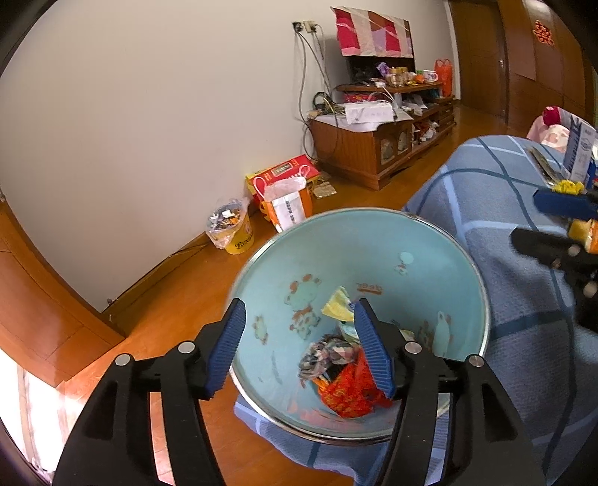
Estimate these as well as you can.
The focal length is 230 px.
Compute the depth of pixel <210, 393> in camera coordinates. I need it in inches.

Close to 2.3 inches.

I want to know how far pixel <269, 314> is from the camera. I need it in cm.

The camera is 24.9 centimeters from pixel <269, 314>.

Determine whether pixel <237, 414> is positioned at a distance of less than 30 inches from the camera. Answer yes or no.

Yes.

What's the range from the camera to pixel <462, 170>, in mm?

Close to 239 millimeters.

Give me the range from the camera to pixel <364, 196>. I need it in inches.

I'd estimate 49.9 inches.

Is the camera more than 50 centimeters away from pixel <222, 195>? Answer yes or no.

Yes.

